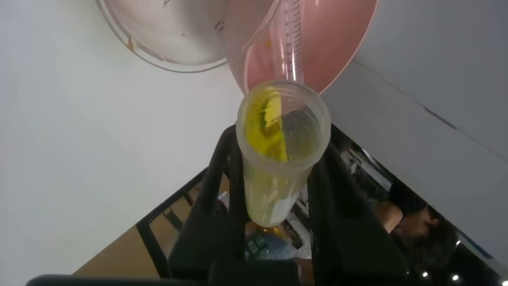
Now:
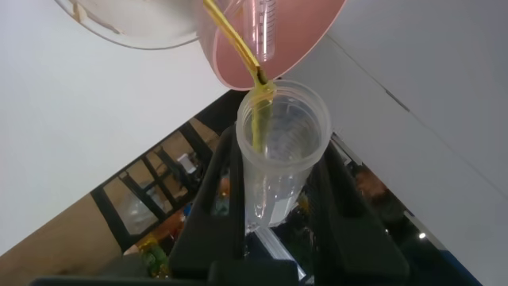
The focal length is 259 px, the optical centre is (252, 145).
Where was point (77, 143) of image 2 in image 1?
[127, 175]
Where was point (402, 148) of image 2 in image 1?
[455, 169]
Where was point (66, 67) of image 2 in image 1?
[119, 106]
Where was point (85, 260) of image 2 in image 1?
out of view
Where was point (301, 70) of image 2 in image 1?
[334, 99]
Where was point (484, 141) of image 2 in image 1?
out of view
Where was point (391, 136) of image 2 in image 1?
[440, 157]
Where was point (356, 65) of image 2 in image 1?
[390, 87]
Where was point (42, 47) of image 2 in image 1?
[102, 90]
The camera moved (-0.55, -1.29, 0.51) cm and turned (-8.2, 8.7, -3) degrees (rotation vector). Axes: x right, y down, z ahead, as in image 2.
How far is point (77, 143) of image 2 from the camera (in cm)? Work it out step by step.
Match in image 1: (127, 175)
Lens distortion: small
Corrected for the turn = (127, 175) rotated by (8.2, -8.7, 3) degrees = (74, 131)
Shift in y = 131 − 143 = -12 px
Pixels from centre = 131 − 145 = -14 px
Depth = (focal length × move down − pixels from centre × move ahead) ÷ shift = (259 × (-1.29) − (-14) × 0.51) ÷ (-12) = (-334.11 − (-7.14)) ÷ (-12) = -326.97 ÷ (-12) = 27.2 cm
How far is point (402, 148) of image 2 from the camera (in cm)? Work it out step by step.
Match in image 1: (455, 169)
Lens distortion: small
Corrected for the turn = (455, 169) rotated by (8.2, -8.7, 3) degrees = (397, 140)
Shift in y = 140 − 148 = -8 px, too small to triangulate
Estimated depth ≈ 45.1 cm
